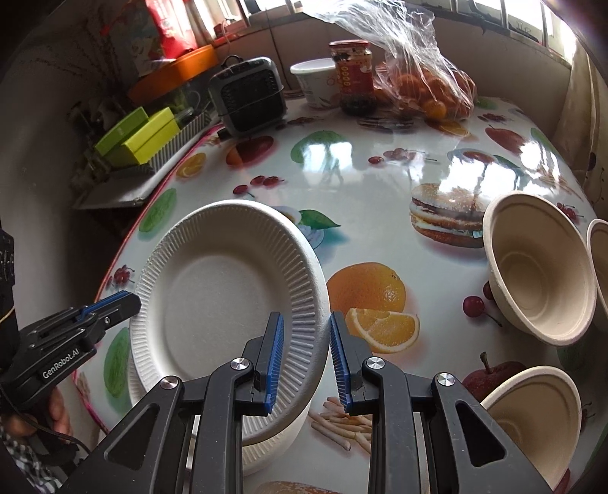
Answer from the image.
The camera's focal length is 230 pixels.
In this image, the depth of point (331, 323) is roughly 117 millimetres.
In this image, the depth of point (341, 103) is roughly 337 millimetres.
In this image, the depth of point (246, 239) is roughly 158 millimetres.
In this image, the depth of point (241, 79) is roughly 277 millimetres.
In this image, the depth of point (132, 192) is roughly 419 millimetres.
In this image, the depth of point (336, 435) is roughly 124 millimetres.
